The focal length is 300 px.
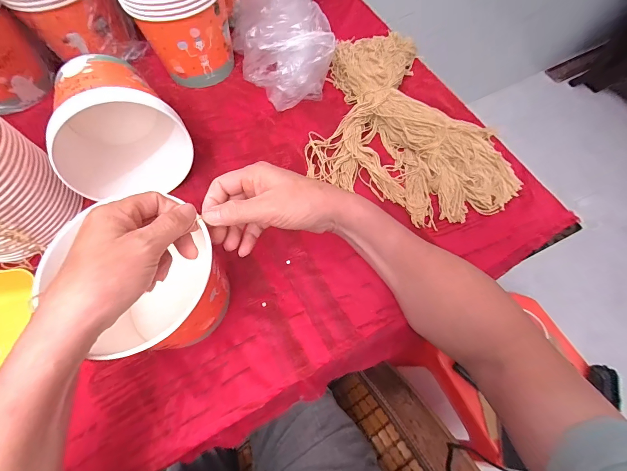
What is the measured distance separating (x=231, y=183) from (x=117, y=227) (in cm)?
11.5

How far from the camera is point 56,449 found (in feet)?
0.752

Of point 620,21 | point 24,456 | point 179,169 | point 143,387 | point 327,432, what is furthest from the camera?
point 620,21

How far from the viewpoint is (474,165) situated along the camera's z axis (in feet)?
1.495

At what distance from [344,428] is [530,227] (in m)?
0.447

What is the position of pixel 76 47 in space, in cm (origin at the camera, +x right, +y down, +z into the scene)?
(-42.1, -33.4, 53.1)

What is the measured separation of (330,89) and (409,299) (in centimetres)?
41.7

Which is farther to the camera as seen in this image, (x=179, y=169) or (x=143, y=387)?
(x=179, y=169)

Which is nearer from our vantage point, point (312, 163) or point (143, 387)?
point (143, 387)

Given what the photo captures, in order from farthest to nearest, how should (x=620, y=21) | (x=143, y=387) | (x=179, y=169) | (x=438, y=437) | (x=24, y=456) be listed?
(x=620, y=21)
(x=438, y=437)
(x=179, y=169)
(x=143, y=387)
(x=24, y=456)

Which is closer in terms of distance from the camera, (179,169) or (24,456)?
(24,456)

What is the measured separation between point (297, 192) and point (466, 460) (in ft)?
2.005

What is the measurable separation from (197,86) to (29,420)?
55.0 cm

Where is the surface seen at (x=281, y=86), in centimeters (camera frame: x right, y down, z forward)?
(-5.5, -25.4, 51.5)

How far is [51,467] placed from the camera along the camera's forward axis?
0.228 metres

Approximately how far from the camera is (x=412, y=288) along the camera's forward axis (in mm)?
348

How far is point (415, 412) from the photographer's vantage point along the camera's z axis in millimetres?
613

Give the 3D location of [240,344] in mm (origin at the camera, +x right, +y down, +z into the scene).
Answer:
(-94, 139, 387)

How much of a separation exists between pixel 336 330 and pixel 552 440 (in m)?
0.225

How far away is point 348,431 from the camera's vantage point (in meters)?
0.538

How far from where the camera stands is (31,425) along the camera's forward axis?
20.1 centimetres

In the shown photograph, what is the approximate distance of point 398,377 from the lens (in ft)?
2.200

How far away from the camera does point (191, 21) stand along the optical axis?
1.566 ft
